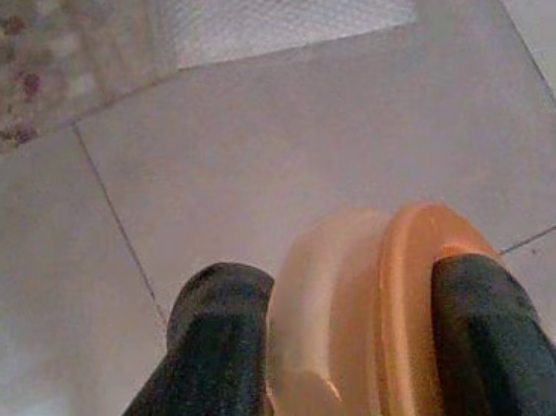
[INFO] depth reading for the point at (x=365, y=143): 27.5 inches
[INFO] spatial distance the point at (x=365, y=143) to the point at (x=104, y=86): 12.1 inches
[INFO] the point at (x=178, y=168) z-depth: 28.1 inches
[INFO] camera range to the point at (x=529, y=269): 26.6 inches
[INFO] the point at (x=262, y=156) z-depth: 27.8 inches
[INFO] the point at (x=541, y=15) range from camera: 25.3 inches
[INFO] the point at (x=104, y=86) camera distance: 28.8 inches
[INFO] the point at (x=39, y=78) depth: 29.1 inches
